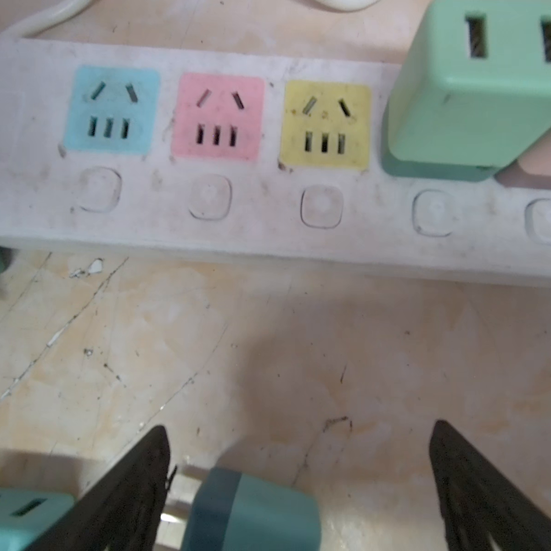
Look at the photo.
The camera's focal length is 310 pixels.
The distance from the camera to the teal plug at 500,64 comes out to 7.2 centimeters.
Relative to the end effector, the white power strip at 29,193 falls on the left.
In tool coordinates, the vertical delta from the gripper's pointing axis to the white power strip at 29,193 is 5.9 centimeters up.
Per the wrist feed, pointing the jaws at the blue socket block at 112,111 needs a move up.
